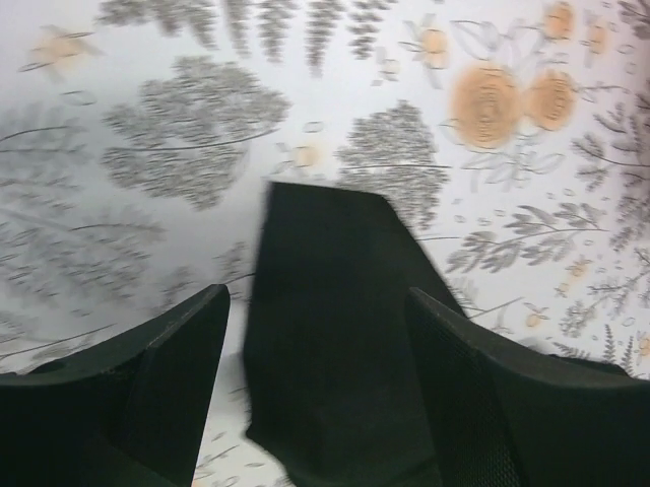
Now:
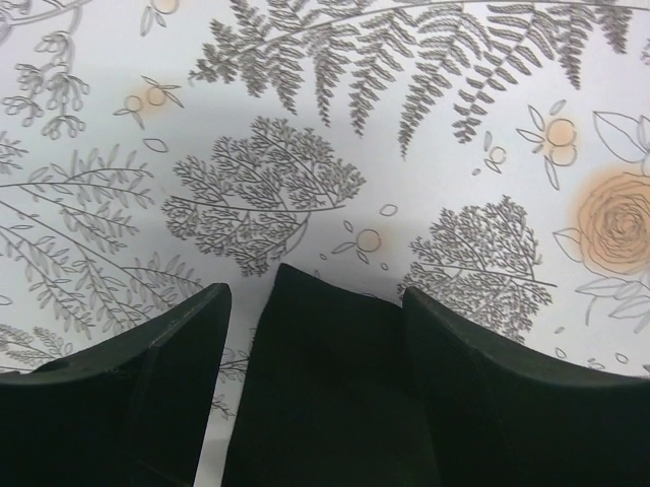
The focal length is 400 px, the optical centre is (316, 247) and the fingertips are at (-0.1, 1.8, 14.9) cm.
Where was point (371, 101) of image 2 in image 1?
[282, 30]
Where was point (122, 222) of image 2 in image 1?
[62, 183]
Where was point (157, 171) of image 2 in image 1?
[87, 125]
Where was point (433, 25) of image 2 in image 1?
out of view
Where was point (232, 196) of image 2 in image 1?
[169, 137]
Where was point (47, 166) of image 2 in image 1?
out of view
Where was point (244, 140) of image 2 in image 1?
[168, 81]
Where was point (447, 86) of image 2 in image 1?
[341, 10]
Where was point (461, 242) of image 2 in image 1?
[375, 145]
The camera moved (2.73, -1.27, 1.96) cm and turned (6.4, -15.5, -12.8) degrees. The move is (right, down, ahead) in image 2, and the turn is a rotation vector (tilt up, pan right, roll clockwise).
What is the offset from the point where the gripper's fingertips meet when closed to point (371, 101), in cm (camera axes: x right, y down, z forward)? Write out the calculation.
In image 1: (282, 30)
Lens distortion: small
Corrected for the turn = (282, 30) rotated by (-6.4, 15.5, 12.8) degrees = (433, 89)
Disparity in x = 433 - 371 = 62 px
Pixels from centre = 433 - 316 = 117 px
Depth = (focal length × move right - pixels from centre × move ahead) / disparity = (400 × 2.73 - 117 × 1.96) / 62 = (1092 - 229.32) / 62 = 862.68 / 62 = 13.9 cm
Right of the camera = (x - centre x) × depth / focal length = (371 - 316) × 13.9 / 400 = 1.9 cm
Down from the camera = (y - centre y) × depth / focal length = (101 - 247) × 13.9 / 400 = -5.1 cm
Offset = (right, down, depth) - fingertips = (1.9, -5.1, 13.9) - (-0.1, 1.8, 14.9) = (2.0, -6.9, -1.0) cm
Is that point where the fingertips would close? no
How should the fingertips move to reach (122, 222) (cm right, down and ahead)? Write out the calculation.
In image 1: (62, 183)
Lens distortion: small
Corrected for the turn = (62, 183) rotated by (-6.4, 15.5, 12.8) degrees = (209, 196)
Disparity in x = 209 - 122 = 87 px
Pixels from centre = 209 - 316 = -107 px
Depth = (focal length × move right - pixels from centre × move ahead) / disparity = (400 × 2.73 - (-107) × 1.96) / 87 = (1092 - (-209.72)) / 87 = 1301.72 / 87 = 15.0 cm
Right of the camera = (x - centre x) × depth / focal length = (122 - 316) × 15.0 / 400 = -7.3 cm
Down from the camera = (y - centre y) × depth / focal length = (222 - 247) × 15.0 / 400 = -0.9 cm
Offset = (right, down, depth) - fingertips = (-7.3, -0.9, 15.0) - (-0.1, 1.8, 14.9) = (-7.2, -2.7, 0.1) cm
Is that point where the fingertips would close? no
